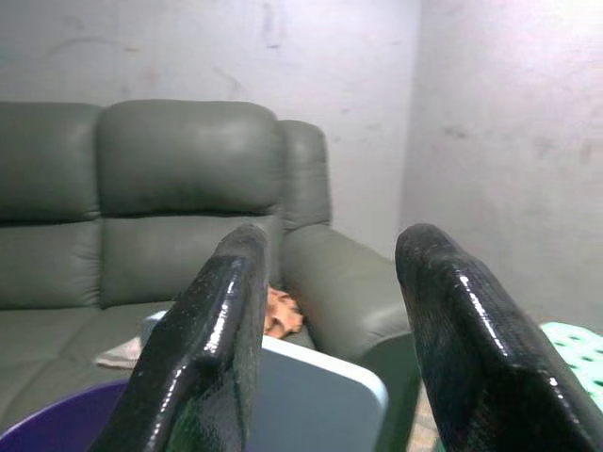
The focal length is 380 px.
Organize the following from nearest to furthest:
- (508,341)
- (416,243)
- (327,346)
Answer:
(508,341), (416,243), (327,346)

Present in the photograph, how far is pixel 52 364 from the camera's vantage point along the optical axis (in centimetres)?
80.3

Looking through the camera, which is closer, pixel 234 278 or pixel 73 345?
pixel 234 278

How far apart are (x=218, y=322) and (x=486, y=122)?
3.767ft

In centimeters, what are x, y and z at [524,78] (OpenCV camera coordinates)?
(53.5, -33.9, 91.8)

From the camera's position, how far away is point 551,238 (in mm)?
847

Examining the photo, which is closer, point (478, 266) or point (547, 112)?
point (478, 266)

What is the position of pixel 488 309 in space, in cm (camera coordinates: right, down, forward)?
(3.1, 1.5, 6.3)

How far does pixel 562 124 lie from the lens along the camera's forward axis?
82.6cm

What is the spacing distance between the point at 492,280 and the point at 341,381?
1.393 feet

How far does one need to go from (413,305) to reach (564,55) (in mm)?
986

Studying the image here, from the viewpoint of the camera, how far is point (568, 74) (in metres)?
0.82

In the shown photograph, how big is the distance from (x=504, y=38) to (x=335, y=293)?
0.78 m

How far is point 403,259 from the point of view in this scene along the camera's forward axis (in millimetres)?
96

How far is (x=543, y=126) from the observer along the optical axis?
86.9 centimetres

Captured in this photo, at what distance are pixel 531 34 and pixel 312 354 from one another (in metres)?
0.91

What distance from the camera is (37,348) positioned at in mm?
843

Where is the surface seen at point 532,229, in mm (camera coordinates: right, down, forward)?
(540, 23, 891)

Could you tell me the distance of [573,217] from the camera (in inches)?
31.62

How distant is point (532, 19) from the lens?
0.90 metres

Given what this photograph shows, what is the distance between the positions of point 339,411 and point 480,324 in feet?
1.48

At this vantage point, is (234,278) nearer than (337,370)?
Yes

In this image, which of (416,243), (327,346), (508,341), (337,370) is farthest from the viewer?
(327,346)
